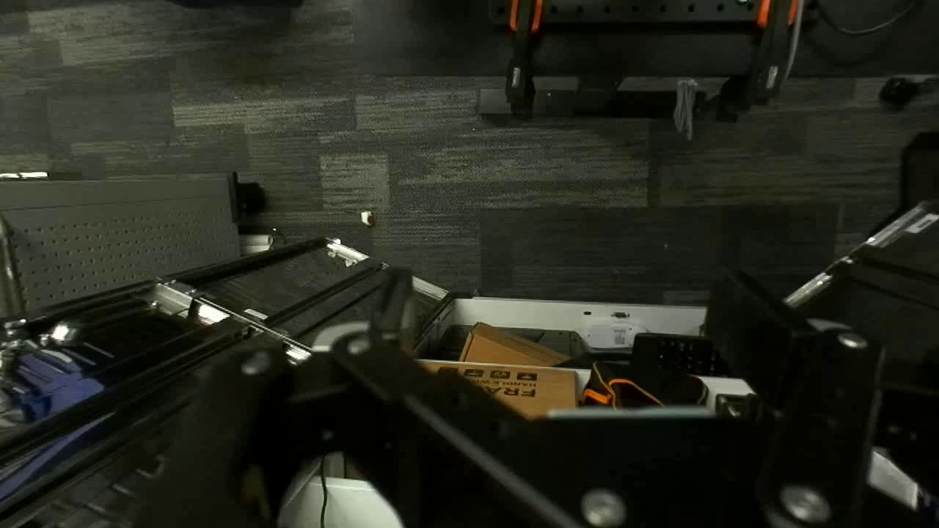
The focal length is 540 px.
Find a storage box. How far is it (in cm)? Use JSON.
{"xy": [494, 347], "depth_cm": 110.3}
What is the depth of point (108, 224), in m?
1.113
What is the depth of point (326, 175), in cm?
157.8
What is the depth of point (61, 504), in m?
0.467
